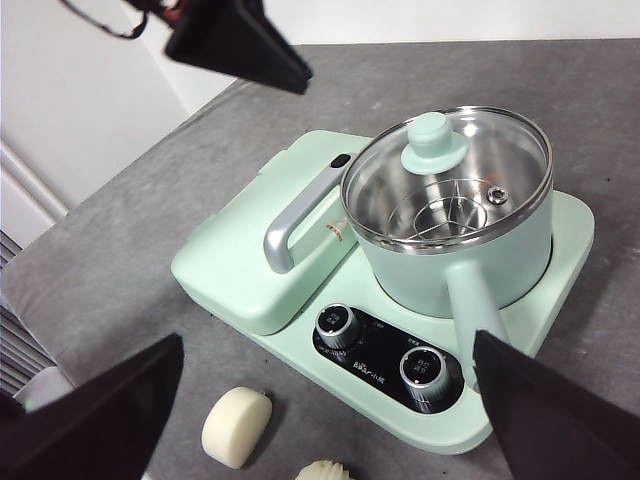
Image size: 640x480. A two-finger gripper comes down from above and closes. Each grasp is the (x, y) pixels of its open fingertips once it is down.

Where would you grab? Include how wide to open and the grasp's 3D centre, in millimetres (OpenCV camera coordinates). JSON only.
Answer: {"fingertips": [[308, 313], [370, 354]], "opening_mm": 75, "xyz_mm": [8, 79, 377]}

